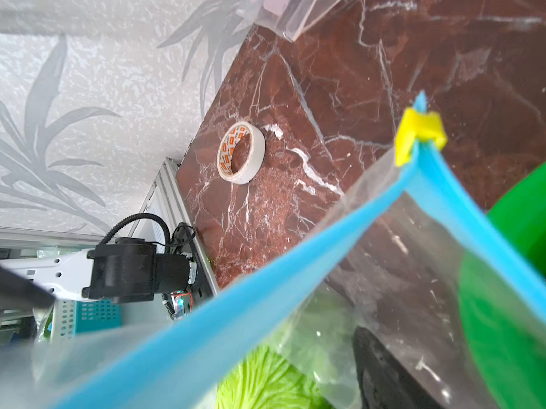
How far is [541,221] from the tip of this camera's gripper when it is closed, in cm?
12.1

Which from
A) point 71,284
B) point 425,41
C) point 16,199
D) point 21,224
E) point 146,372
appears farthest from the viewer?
point 21,224

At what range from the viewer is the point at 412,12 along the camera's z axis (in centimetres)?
24.6

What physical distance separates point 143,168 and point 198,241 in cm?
29.7

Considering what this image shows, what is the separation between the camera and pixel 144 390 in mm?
64

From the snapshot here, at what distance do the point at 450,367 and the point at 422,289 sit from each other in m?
0.053

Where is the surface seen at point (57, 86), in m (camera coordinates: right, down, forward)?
(-0.405, -0.207, 0.426)

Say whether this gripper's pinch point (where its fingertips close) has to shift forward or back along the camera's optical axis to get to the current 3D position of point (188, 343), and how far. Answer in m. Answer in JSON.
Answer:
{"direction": "back", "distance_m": 0.019}

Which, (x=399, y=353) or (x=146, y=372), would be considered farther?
(x=399, y=353)

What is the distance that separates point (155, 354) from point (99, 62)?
1.822 ft

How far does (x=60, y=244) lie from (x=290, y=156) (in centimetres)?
64.1

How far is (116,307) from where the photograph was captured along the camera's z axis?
60.0 cm

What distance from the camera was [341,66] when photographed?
293 mm

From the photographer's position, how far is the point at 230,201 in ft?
1.291

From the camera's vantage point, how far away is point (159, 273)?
0.362 metres

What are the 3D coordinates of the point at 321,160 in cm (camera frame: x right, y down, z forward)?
(6.0, -5.1, 28.7)

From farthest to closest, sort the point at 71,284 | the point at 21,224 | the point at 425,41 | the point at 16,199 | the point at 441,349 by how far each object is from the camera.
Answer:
the point at 21,224 → the point at 16,199 → the point at 71,284 → the point at 425,41 → the point at 441,349

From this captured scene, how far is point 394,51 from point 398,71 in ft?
0.082

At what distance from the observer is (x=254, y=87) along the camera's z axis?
1.338ft

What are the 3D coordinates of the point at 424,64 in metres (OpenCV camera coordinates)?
(0.148, -0.128, 0.229)

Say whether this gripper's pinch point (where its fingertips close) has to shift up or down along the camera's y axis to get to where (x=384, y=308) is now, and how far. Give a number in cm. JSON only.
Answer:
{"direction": "down", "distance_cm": 3.7}

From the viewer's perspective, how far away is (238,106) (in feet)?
1.409

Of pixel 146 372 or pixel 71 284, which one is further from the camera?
pixel 71 284

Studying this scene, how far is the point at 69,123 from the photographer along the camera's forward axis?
46.8 centimetres

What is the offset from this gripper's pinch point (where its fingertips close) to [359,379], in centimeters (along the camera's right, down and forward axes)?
(3.4, 1.2, -0.6)

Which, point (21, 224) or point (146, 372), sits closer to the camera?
point (146, 372)

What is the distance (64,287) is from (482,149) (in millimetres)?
477
